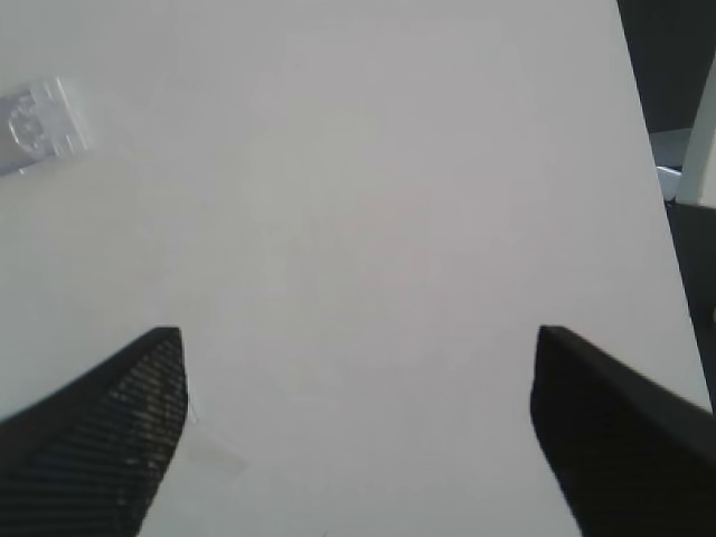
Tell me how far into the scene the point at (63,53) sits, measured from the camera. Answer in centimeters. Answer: approx. 26.0cm
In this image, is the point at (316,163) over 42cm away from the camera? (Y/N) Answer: N
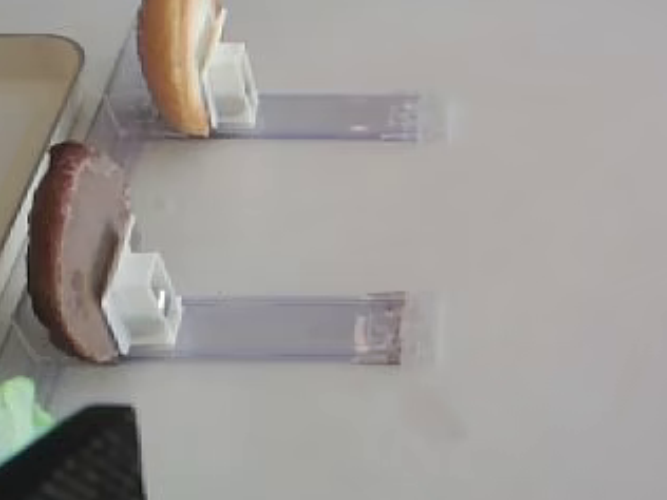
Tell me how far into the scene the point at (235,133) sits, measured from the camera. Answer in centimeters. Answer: approx. 56.9cm
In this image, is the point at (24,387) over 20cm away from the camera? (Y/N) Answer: Y
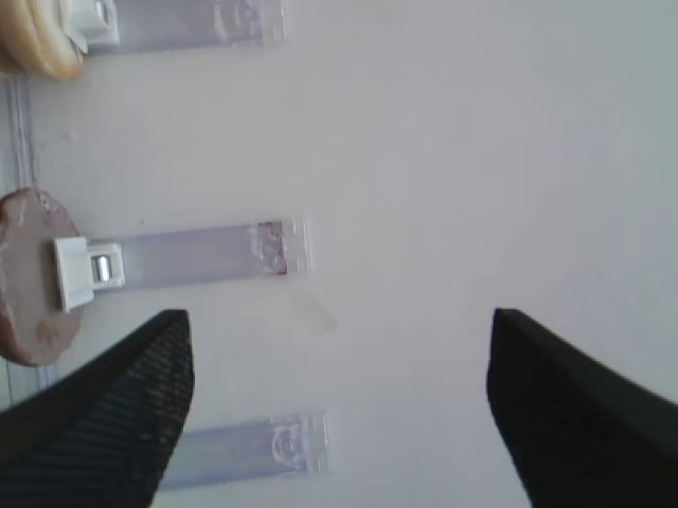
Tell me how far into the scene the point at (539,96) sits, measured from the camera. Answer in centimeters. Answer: approx. 33.9cm
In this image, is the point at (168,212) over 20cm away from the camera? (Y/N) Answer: Y
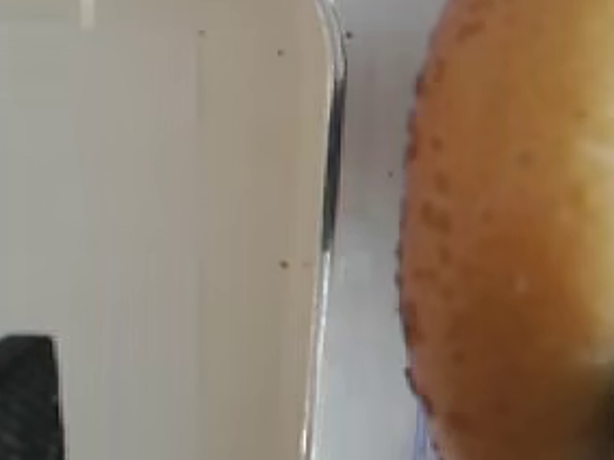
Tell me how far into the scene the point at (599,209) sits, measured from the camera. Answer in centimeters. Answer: approx. 10.5cm
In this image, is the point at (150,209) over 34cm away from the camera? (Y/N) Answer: N
